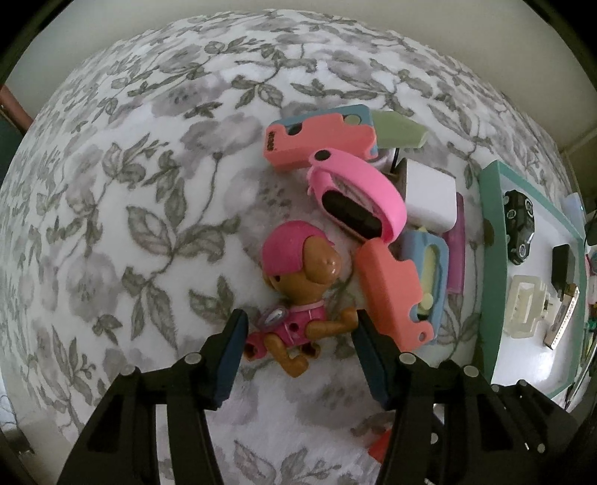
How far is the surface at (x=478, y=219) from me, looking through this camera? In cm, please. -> Maybe 15.3 cm.
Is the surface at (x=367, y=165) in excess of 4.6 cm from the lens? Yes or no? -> yes
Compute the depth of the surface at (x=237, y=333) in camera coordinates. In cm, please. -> I'd estimate 10.2 cm.
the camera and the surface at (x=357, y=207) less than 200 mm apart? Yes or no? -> yes
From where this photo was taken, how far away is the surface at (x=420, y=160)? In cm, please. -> Estimated at 15.8 cm.
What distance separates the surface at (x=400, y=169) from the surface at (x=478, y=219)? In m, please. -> It's about 0.094 m.
